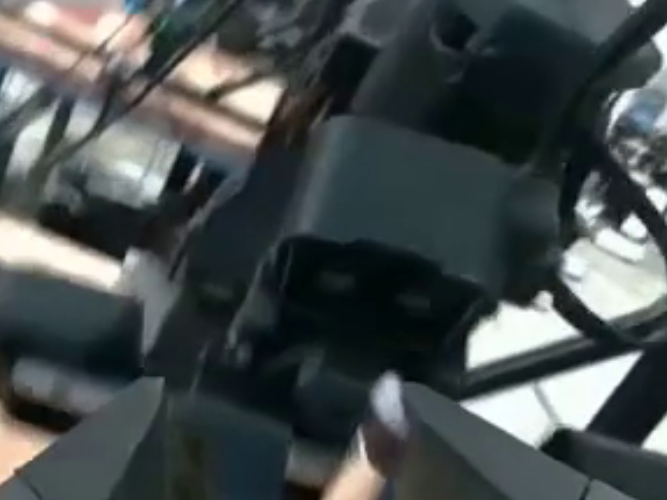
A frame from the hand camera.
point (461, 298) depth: 175 mm
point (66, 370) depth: 190 mm
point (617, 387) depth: 659 mm
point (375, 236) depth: 166 mm
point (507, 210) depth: 173 mm
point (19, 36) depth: 1487 mm
